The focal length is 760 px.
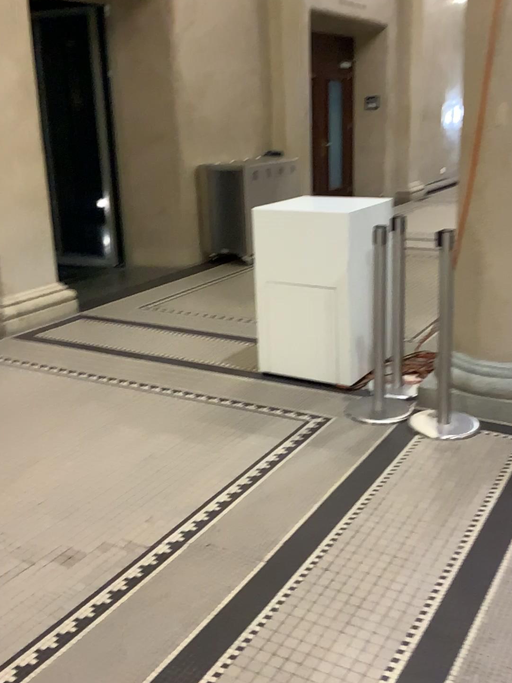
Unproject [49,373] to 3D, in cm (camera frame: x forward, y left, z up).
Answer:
(454, 123, -18)

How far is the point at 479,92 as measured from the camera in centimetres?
344

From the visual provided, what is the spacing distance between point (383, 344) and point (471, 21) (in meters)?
1.76

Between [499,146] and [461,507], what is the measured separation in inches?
64.7

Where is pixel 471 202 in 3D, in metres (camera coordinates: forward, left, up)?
(3.51, -1.02, 0.65)

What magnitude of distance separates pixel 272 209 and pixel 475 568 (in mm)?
2308

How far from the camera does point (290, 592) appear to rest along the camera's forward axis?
246 centimetres

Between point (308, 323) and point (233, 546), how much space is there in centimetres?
174

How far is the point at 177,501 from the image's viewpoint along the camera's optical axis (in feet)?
10.0

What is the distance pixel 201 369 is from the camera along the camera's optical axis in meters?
4.52

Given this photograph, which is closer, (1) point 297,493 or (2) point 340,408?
(1) point 297,493

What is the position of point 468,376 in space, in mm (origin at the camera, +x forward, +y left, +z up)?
(3732, -1051, -173)

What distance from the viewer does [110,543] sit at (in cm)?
278

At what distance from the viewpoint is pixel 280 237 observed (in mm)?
4208

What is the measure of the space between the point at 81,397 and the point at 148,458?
89 cm

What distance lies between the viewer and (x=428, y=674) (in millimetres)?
2089

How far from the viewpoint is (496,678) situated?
2.07 meters

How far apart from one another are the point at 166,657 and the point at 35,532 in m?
0.88

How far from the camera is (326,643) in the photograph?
7.31 ft
